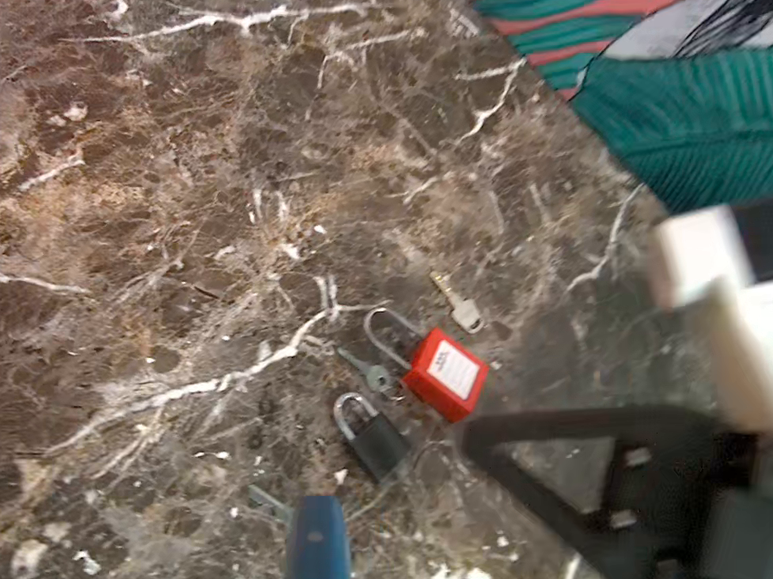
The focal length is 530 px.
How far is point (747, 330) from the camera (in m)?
0.186
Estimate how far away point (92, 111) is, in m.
0.356
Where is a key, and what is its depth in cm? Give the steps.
Position in the image: (375, 372)
Edges: (336, 346), (395, 390)
Apparent span = √((395 − 336)² + (390 − 346)²) = 74 px
Actual span ≈ 4.7 cm
Depth = focal length × actual span ÷ apparent span = 530 × 4.7 ÷ 74 = 33.7 cm
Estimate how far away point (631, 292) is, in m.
0.478
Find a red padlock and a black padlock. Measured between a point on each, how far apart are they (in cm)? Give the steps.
Red padlock: at (444, 378), depth ≈ 34.1 cm
Black padlock: at (380, 447), depth ≈ 31.9 cm
Difference across the image ≈ 5.7 cm
Depth difference = 34.1 − 31.9 = 2.2 cm
Straight-line distance = √(difference across the image² + depth difference²) = √(5.7² + 2.2²) = 6.1 cm
